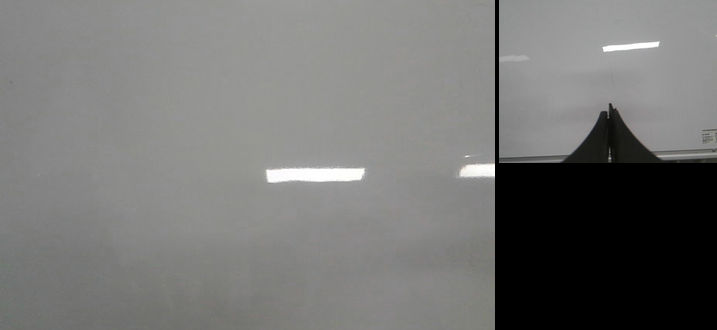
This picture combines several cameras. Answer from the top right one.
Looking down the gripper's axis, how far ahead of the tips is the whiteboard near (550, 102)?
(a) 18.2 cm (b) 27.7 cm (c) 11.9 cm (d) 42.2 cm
a
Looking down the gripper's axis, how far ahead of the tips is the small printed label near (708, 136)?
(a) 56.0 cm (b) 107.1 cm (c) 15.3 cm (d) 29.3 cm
c
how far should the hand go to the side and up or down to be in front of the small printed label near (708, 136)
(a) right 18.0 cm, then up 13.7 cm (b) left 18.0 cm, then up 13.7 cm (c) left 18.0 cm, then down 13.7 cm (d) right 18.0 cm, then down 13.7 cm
d
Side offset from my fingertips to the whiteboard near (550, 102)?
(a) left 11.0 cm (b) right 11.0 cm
a
